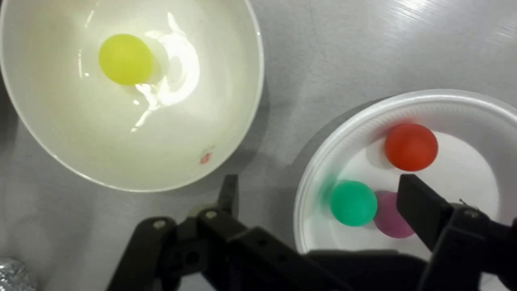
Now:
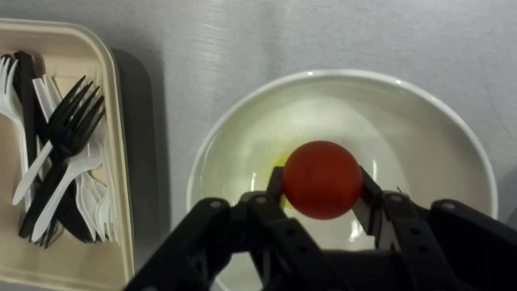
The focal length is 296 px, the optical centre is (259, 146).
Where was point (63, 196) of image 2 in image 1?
out of view
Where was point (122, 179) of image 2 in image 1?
out of view
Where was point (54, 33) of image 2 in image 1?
out of view
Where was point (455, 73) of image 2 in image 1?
out of view
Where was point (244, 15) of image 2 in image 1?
out of view
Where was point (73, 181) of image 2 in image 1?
out of view
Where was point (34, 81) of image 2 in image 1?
out of view
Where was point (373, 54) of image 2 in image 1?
out of view
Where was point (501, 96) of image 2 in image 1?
[320, 22]
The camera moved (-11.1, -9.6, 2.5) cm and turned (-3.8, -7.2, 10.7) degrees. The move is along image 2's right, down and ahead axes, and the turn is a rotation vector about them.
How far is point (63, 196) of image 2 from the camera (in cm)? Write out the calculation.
Match in image 1: out of view, so can't triangulate
Depth ≈ 26.3 cm
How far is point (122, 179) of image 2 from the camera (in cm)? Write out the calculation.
Match in image 1: out of view, so can't triangulate
Depth ≈ 21.8 cm
